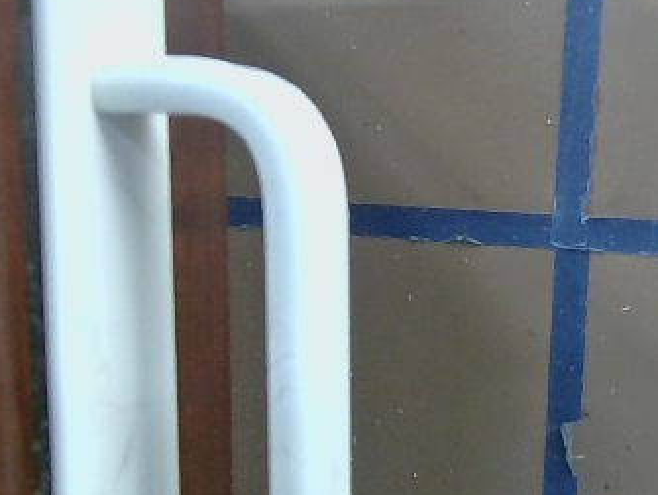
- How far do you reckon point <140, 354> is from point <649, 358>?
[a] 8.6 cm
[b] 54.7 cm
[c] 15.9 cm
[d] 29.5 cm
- [c] 15.9 cm
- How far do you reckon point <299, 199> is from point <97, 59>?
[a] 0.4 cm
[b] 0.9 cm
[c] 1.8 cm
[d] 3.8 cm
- [d] 3.8 cm
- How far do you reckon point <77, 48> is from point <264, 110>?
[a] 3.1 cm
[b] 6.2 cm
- [a] 3.1 cm
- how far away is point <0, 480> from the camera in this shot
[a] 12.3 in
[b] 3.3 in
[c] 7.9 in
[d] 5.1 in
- [d] 5.1 in
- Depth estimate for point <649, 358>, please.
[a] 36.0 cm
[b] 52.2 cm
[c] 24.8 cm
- [c] 24.8 cm
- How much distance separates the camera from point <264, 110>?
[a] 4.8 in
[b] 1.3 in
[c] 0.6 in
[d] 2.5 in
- [a] 4.8 in
